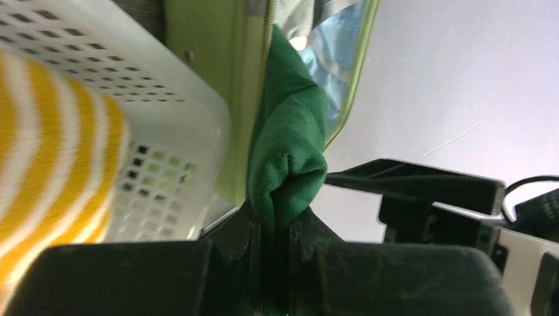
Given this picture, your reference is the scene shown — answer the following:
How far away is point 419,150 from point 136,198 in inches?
23.07

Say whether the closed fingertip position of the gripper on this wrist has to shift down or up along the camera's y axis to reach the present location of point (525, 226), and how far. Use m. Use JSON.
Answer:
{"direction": "down", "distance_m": 0.035}

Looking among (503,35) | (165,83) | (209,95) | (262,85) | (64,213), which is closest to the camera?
(64,213)

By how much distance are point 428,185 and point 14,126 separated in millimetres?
228

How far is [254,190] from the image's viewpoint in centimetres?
10.1

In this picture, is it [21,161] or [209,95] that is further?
[209,95]

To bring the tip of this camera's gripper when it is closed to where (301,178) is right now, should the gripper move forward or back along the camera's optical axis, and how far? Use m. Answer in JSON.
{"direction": "back", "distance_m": 0.044}

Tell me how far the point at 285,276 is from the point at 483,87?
0.623 meters

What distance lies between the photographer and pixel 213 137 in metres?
0.213

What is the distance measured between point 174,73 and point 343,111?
1.578 feet

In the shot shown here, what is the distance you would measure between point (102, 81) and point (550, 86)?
2.234 ft

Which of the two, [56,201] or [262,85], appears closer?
[56,201]

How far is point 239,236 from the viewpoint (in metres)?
0.082

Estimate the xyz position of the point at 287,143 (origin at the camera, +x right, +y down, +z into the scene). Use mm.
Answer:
(3, -6, 103)

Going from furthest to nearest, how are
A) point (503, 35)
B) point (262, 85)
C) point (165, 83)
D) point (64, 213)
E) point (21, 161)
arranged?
point (503, 35) > point (262, 85) > point (165, 83) > point (64, 213) > point (21, 161)

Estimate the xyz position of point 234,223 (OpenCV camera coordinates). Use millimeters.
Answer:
(-15, 21, 94)

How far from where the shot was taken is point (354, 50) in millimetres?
550

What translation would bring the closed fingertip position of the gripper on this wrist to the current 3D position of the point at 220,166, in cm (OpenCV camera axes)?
(-4.4, -1.3, 7.4)

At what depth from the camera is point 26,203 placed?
0.376ft

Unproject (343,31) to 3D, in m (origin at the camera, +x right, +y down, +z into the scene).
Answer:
(0.123, -0.245, 0.540)

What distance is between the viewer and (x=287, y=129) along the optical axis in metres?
0.112

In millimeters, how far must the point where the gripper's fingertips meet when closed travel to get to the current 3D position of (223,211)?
346

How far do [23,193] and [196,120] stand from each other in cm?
11.0

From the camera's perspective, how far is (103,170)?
0.141 meters

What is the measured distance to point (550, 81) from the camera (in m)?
0.500

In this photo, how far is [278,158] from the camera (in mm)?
100

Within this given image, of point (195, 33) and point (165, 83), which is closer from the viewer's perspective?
point (165, 83)
